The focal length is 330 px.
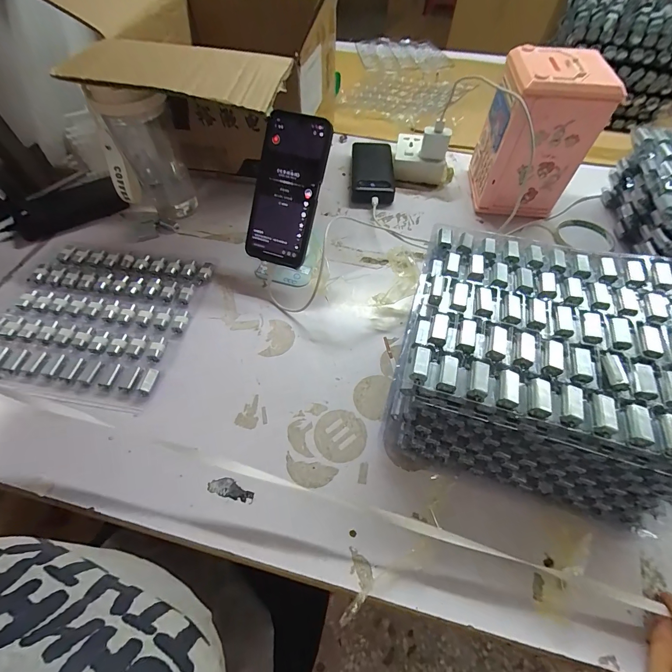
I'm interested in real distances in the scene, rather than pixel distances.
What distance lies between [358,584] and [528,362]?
23.6 centimetres

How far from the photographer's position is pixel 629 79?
622 millimetres

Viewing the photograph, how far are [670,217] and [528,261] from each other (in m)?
0.235

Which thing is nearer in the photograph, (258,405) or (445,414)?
(445,414)

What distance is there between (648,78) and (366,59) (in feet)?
1.972

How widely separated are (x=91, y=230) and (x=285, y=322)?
1.209 ft

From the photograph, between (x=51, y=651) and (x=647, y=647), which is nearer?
(x=51, y=651)

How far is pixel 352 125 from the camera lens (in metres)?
0.706

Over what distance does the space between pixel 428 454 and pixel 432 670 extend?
0.836 metres

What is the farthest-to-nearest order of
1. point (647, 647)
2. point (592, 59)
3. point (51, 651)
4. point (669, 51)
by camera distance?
point (669, 51)
point (592, 59)
point (647, 647)
point (51, 651)

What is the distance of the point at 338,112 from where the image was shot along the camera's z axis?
2.346 feet

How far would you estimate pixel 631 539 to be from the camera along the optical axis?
0.972ft

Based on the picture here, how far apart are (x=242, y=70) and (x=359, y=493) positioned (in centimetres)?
49.5

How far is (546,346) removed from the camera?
0.940 feet

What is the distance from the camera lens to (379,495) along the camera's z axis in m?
0.318

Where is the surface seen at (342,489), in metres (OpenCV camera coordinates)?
(0.006, 0.149, 0.322)

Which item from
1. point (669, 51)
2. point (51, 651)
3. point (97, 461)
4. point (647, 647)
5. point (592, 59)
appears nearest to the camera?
point (51, 651)

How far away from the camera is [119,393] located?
1.203 feet

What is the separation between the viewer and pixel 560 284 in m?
0.329

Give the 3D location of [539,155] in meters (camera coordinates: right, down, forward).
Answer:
(0.285, -0.252, 0.464)

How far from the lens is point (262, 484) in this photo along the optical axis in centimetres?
32.3

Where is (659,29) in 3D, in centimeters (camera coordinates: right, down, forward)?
(56.0, -53.1, 57.4)

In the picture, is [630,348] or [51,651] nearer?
[51,651]
